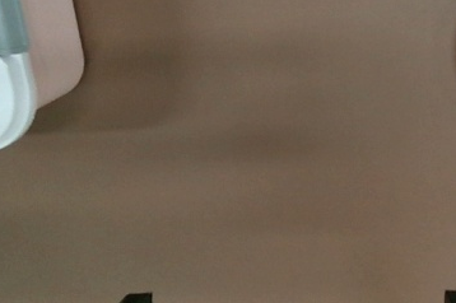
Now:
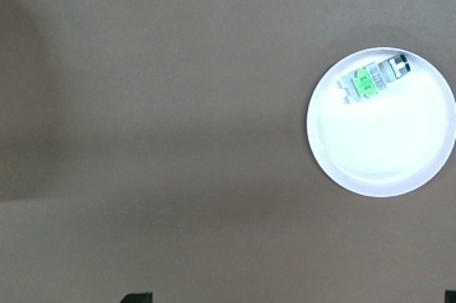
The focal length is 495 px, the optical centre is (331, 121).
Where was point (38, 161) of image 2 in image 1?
[158, 86]
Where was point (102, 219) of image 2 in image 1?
[227, 150]
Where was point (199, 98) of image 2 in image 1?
[336, 15]
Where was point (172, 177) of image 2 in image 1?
[303, 105]
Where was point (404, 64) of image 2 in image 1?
out of view
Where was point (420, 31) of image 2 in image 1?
out of view
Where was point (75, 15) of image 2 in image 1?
out of view
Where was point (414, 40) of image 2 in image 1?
out of view
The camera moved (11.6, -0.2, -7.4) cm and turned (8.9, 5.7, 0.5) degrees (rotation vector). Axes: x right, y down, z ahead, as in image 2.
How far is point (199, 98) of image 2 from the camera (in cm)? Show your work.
Match in image 1: (336, 15)
Lens distortion: small
Without the rotation = (336, 15) rotated by (-8.9, -5.7, -0.5) degrees = (286, 93)
Shift in x = 286 - 199 = 87 px
Pixels from centre = 286 - 331 = -45 px
Depth = (focal length * move right - pixels from centre * move ahead) / shift = (495 * 11.6 - (-45) * (-7.4)) / 87 = (5742 - 333) / 87 = 5409 / 87 = 62.2 cm
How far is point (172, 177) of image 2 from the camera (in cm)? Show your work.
Match in image 1: (303, 105)
Lens distortion: small
Without the rotation = (303, 105) rotated by (-8.9, -5.7, -0.5) degrees = (253, 183)
Shift in x = 253 - 172 = 81 px
Pixels from centre = 253 - 331 = -78 px
Depth = (focal length * move right - pixels from centre * move ahead) / shift = (495 * 11.6 - (-78) * (-7.4)) / 81 = (5742 - 577.2) / 81 = 5164.8 / 81 = 63.8 cm
